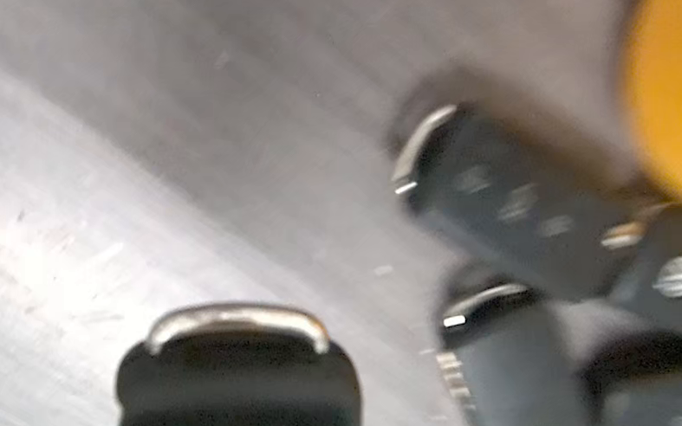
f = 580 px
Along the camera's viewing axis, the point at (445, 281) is 17.8 cm out.
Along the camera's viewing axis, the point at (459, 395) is 18.4 cm out.
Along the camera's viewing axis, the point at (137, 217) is 14.2 cm out.
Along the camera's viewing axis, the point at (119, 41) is 12.8 cm out.
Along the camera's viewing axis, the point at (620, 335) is 20.2 cm out.
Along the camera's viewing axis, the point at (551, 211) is 16.0 cm out.
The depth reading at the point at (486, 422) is 17.9 cm.
